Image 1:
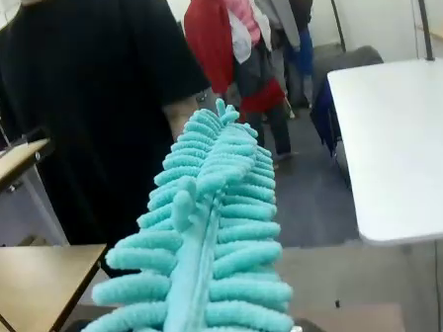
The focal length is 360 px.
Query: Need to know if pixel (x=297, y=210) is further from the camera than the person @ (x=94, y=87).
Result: Yep
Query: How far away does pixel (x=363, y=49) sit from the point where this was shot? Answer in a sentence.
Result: Relative to the camera, pixel (x=363, y=49) sits at a depth of 2.18 m.
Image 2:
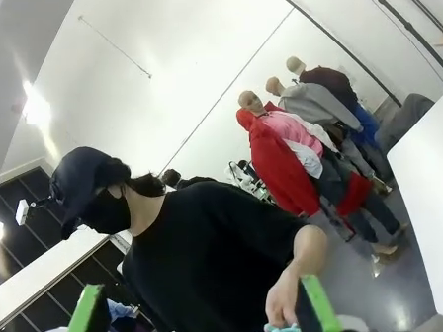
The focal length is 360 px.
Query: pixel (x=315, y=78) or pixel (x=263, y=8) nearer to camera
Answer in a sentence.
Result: Comparing pixel (x=315, y=78) with pixel (x=263, y=8), the nearer to the camera is pixel (x=315, y=78).
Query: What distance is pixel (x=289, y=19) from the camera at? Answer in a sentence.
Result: Pixel (x=289, y=19) has a depth from the camera of 4.77 m.
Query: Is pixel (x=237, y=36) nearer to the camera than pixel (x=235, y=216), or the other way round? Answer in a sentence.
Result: Checking pixel (x=235, y=216) against pixel (x=237, y=36), the one with less depth is pixel (x=235, y=216).
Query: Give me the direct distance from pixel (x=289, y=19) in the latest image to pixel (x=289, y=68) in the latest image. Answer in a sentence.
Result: From pixel (x=289, y=19) in the latest image to pixel (x=289, y=68) in the latest image it is 1.80 m.
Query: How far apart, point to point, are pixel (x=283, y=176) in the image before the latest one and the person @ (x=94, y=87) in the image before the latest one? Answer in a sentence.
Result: The distance from pixel (x=283, y=176) in the image before the latest one to the person @ (x=94, y=87) in the image before the latest one is 1.95 m.
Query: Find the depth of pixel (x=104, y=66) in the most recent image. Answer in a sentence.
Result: Along the camera's viewing axis, pixel (x=104, y=66) in the most recent image is 5.70 m out.
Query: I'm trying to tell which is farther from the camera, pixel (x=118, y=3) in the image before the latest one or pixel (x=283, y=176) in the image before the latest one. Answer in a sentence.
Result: Measured from the camera, the farther of pixel (x=118, y=3) in the image before the latest one and pixel (x=283, y=176) in the image before the latest one is pixel (x=283, y=176) in the image before the latest one.
